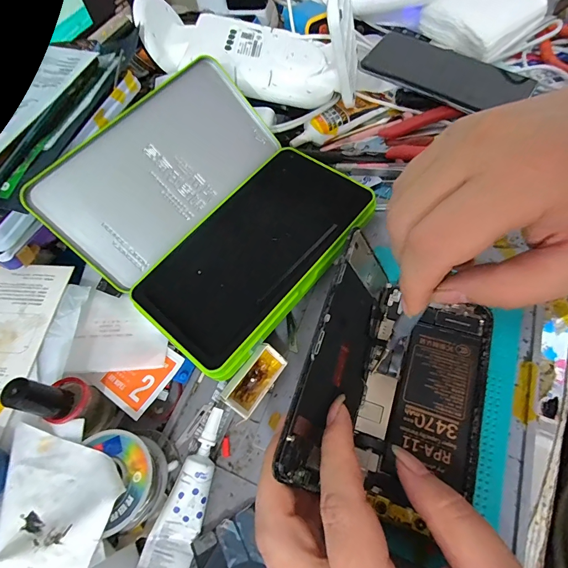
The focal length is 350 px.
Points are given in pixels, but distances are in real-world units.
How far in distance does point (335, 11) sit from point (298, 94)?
0.077 metres

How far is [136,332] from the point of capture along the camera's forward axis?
0.265m

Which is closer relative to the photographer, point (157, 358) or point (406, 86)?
point (157, 358)

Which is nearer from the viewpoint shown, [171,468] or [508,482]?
[508,482]

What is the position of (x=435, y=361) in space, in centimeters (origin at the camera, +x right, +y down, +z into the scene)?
(10.0, 5.1, 23.1)

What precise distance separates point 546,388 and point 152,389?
0.862 ft

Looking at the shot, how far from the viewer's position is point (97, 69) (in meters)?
0.302

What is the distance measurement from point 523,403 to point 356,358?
108 mm

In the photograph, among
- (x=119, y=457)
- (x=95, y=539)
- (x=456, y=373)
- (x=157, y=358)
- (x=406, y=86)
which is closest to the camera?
(x=95, y=539)

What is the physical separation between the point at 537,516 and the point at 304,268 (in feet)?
0.669

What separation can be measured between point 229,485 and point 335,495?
4.02 inches

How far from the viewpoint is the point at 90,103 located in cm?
29.4

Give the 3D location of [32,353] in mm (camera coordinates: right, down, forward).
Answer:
(-176, 49, 244)

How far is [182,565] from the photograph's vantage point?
0.201 meters

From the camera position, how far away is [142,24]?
0.319 m

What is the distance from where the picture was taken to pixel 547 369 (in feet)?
0.756

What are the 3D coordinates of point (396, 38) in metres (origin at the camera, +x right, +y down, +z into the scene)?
(0.116, -0.253, 0.360)

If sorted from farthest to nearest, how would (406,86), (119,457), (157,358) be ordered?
(406,86)
(157,358)
(119,457)

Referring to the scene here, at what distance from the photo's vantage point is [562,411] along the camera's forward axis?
0.726 ft

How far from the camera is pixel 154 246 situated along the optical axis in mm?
287

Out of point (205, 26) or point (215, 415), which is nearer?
point (215, 415)

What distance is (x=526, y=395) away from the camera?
222mm

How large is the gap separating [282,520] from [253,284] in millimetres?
152
